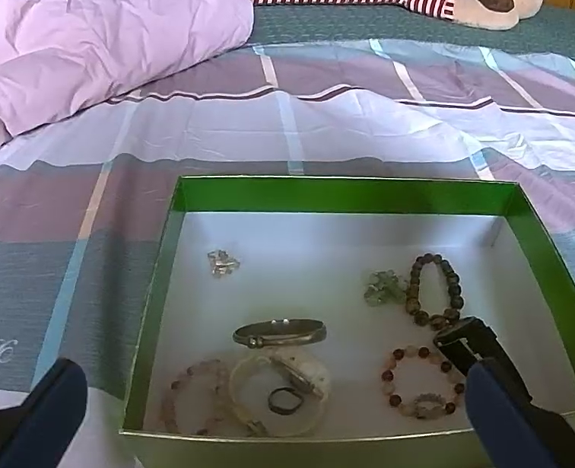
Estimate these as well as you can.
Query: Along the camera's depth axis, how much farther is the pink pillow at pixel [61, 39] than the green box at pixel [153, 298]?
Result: 25.5 cm
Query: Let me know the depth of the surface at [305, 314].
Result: 34.3 cm
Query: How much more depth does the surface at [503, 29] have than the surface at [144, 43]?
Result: 34.0 cm
